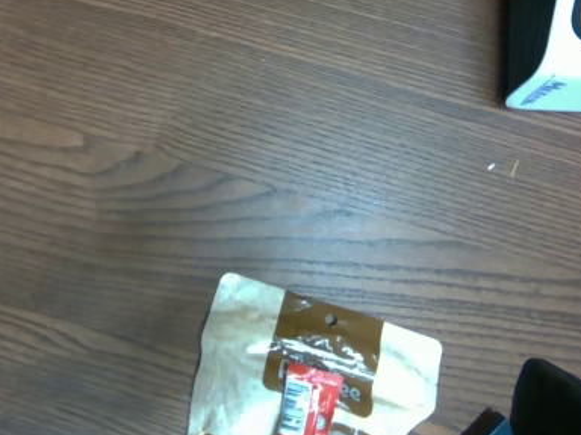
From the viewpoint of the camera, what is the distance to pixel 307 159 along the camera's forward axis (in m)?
0.335

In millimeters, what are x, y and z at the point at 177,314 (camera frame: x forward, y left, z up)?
(320, 75, -65)

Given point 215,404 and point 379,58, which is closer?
point 215,404

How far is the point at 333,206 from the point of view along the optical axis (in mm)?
336

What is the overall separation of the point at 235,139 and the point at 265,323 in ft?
0.405

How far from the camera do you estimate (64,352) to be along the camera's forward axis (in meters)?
0.310

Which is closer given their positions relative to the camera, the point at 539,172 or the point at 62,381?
the point at 62,381

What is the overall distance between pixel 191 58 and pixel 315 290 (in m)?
0.178

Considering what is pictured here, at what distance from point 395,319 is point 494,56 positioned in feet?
0.638

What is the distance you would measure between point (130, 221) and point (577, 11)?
0.292m

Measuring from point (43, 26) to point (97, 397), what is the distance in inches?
9.92

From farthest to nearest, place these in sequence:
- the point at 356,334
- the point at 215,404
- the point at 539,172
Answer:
the point at 539,172 → the point at 356,334 → the point at 215,404

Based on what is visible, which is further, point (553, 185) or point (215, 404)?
point (553, 185)

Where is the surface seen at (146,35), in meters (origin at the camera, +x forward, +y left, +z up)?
(0.324, 0.098, 0.124)

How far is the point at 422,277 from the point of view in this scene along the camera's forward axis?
341mm

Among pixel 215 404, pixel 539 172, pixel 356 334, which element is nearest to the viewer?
pixel 215 404

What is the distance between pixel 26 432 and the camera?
0.305m

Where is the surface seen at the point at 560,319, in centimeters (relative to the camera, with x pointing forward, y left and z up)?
(35.2, -18.3, -7.0)

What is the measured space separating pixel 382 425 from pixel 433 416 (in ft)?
0.153

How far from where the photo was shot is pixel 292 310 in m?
0.325

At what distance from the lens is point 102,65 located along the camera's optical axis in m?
0.320

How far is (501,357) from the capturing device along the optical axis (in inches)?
13.62

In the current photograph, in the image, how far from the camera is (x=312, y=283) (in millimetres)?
332
